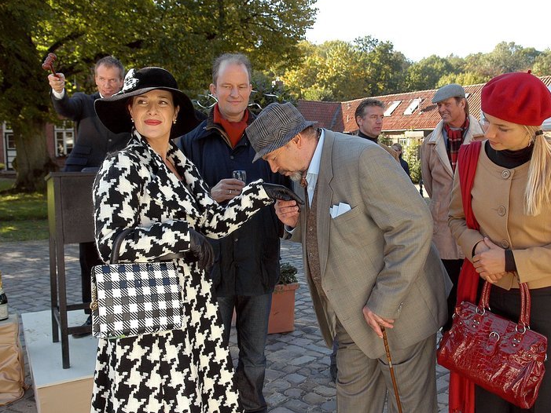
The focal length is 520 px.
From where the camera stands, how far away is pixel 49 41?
1708 centimetres

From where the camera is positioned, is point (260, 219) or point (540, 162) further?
point (260, 219)

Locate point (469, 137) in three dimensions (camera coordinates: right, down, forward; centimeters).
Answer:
(171, -61, 450)

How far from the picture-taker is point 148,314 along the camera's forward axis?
6.95ft

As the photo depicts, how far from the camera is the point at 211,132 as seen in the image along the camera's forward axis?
10.5 feet

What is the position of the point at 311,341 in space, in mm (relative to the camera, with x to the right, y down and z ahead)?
(364, 1354, 5165)

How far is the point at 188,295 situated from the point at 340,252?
753 mm

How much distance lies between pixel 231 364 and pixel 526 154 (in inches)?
67.5

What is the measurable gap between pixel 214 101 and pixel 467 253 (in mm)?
2255

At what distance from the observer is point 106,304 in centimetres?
205

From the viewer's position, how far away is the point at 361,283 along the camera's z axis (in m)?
2.31

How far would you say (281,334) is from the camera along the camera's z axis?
5356mm

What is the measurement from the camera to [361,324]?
2338mm

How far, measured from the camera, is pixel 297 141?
7.71 feet

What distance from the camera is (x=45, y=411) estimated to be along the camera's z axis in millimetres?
3454

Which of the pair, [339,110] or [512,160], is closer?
[512,160]

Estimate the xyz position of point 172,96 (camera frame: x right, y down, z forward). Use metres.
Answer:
(-0.51, -0.54, 2.56)

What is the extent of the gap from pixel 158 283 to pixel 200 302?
37 cm

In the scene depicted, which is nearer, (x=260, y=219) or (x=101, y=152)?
(x=260, y=219)

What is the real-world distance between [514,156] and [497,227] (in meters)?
0.33

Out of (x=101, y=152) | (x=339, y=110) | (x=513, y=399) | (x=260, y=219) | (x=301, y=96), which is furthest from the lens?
(x=301, y=96)

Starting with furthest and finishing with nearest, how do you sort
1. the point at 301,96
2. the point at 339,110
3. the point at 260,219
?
the point at 301,96
the point at 339,110
the point at 260,219

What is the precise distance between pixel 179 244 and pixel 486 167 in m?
1.43
